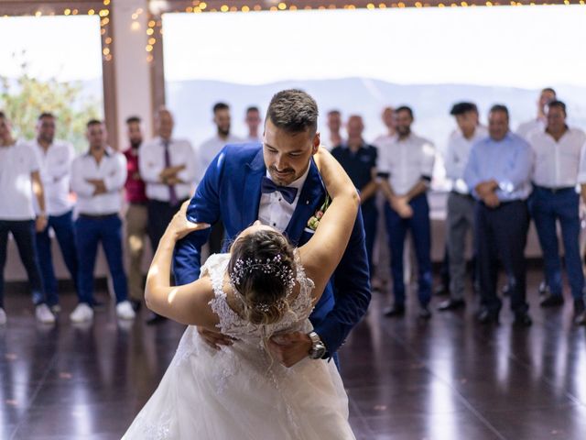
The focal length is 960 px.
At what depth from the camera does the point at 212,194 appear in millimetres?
2496

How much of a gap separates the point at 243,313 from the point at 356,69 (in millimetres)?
7618

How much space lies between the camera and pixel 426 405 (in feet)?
15.3

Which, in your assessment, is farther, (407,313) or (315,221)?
(407,313)

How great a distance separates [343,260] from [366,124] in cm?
739

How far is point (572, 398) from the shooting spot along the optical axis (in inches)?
185

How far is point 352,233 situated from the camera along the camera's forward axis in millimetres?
2406

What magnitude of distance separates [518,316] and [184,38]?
4.24 metres

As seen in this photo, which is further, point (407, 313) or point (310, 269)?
point (407, 313)

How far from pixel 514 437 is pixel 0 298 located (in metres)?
4.42

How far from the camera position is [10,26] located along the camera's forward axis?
8.81 m

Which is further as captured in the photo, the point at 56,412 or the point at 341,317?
the point at 56,412

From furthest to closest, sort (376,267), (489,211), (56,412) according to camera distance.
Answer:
(376,267) → (489,211) → (56,412)

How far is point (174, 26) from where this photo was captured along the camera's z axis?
8.89m

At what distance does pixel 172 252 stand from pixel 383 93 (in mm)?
7443

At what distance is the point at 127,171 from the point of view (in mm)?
7570

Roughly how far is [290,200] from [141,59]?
6570mm

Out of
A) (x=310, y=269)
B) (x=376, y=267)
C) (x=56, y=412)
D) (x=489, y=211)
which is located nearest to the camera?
(x=310, y=269)

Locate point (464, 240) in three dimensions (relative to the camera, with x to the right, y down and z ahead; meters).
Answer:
(1.34, 0.16, 7.52)

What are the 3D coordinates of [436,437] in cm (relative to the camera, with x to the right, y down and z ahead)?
(62, 94, 417)

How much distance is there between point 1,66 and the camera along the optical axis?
8.81 m

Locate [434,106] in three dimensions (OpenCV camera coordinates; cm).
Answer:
(142, -114, 967)

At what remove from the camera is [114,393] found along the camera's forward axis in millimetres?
5020
